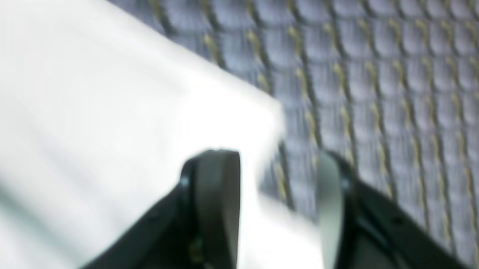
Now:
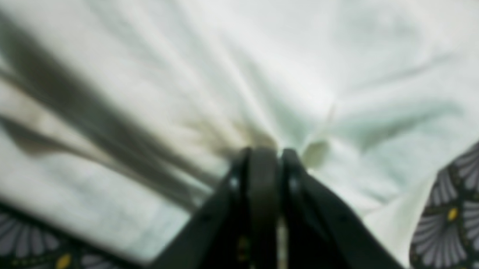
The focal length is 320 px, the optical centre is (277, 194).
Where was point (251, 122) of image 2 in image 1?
out of view
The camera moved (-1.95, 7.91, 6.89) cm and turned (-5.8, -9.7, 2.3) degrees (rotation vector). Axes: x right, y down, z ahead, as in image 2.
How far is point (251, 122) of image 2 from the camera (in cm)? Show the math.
Match in image 1: out of view, so can't triangulate
Depth ≈ 10.9 cm
